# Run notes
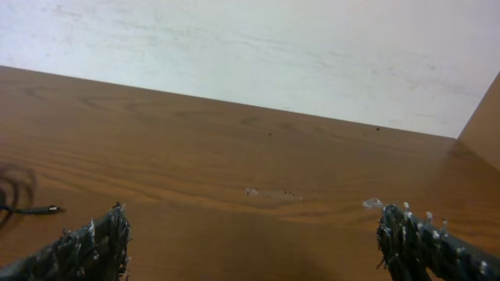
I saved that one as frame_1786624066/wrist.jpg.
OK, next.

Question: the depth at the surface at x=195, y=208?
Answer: Roughly 31.2cm.

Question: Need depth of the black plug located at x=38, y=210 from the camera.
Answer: Roughly 27.1cm.

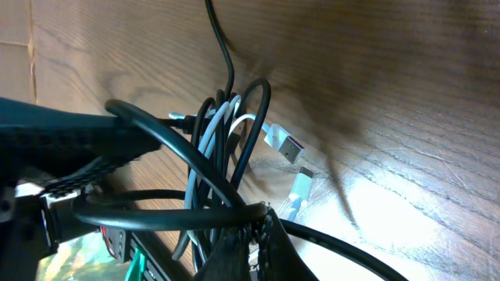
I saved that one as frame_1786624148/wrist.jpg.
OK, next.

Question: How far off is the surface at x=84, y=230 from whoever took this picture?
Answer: Roughly 38.2cm.

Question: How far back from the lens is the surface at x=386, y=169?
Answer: Roughly 14.9cm.

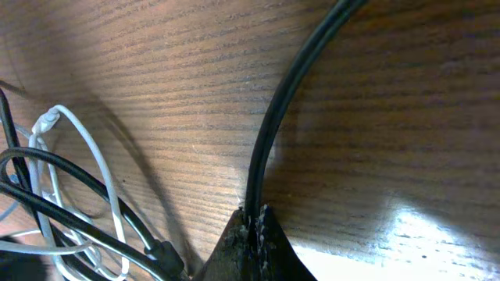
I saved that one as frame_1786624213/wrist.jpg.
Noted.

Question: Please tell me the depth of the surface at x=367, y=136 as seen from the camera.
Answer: Roughly 6.7cm.

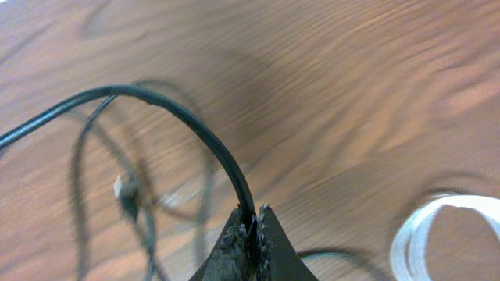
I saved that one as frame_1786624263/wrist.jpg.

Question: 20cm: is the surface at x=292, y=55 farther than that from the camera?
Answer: Yes.

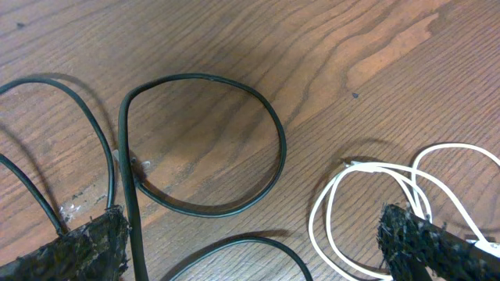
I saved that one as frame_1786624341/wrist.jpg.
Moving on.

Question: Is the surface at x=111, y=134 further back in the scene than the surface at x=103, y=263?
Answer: Yes.

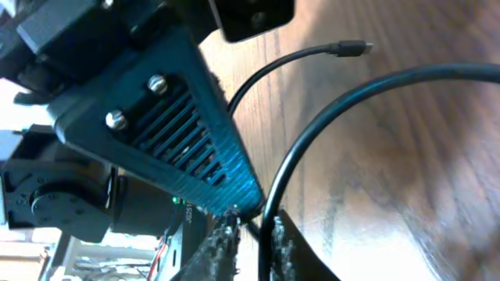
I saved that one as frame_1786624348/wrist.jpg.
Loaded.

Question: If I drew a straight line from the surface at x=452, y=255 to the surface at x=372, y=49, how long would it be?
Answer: Roughly 12.4cm.

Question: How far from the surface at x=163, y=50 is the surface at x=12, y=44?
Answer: Roughly 4.7cm.

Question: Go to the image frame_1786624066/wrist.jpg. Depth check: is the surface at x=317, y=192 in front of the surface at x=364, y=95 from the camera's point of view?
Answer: Yes.

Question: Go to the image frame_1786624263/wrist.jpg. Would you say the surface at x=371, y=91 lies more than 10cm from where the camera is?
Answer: Yes.

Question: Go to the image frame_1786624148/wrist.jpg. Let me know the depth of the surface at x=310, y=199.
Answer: Roughly 18.5cm.

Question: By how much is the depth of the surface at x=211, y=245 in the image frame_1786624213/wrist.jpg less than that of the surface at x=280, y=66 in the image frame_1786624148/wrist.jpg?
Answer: 7.2cm.

